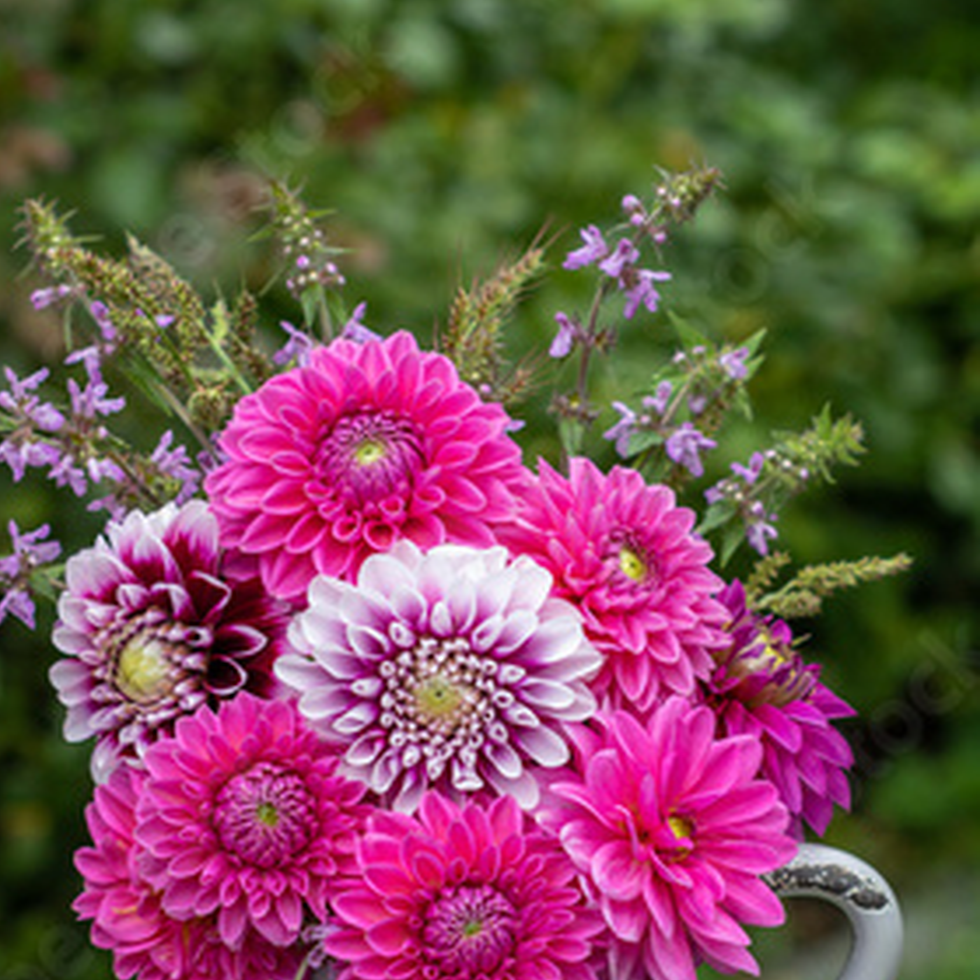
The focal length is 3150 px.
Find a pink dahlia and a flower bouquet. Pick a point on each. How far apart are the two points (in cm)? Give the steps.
Pink dahlia: at (442, 673), depth ≈ 99.3 cm
Flower bouquet: at (418, 736), depth ≈ 99.6 cm
Difference across the image ≈ 2.1 cm
Depth difference = 99.6 - 99.3 = 0.3 cm
Distance = √(difference across the image² + depth difference²) = √(2.1² + 0.3²) = 2.1 cm
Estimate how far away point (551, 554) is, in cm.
102.2
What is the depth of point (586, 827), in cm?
99.3
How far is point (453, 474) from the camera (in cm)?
101.7
